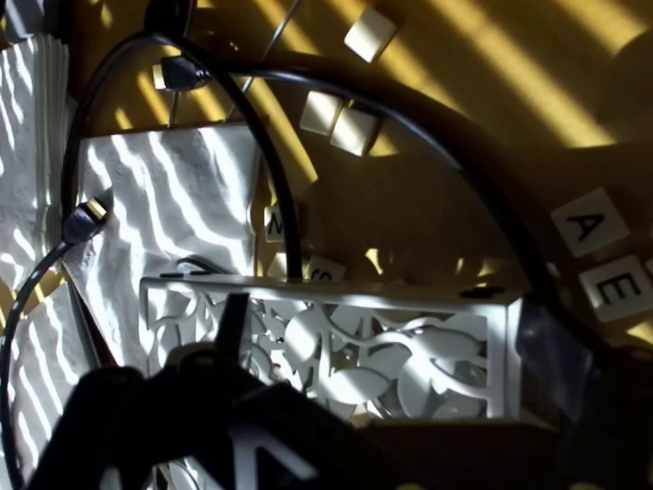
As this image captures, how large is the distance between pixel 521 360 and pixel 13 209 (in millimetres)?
363

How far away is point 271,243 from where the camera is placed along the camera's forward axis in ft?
0.857

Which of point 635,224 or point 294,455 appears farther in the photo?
point 635,224

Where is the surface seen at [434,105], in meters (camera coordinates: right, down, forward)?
(0.047, -0.061, 0.220)

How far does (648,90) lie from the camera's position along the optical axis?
181 mm

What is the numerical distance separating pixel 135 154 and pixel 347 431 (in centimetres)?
27.5

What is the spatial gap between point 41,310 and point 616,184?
0.367m

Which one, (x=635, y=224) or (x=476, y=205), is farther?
(x=476, y=205)

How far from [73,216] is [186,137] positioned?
0.102 metres

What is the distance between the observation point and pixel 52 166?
343mm

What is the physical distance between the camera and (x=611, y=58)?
187 millimetres

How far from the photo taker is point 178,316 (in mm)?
216

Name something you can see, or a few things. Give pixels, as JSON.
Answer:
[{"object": "black cable", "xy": [279, 177]}]

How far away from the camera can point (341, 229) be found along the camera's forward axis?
0.795 ft

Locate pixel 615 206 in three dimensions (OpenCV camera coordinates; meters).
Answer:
(0.102, -0.014, 0.185)

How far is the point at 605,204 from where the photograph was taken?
186 millimetres

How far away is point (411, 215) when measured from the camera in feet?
0.737

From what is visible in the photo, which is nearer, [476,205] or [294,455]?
[294,455]
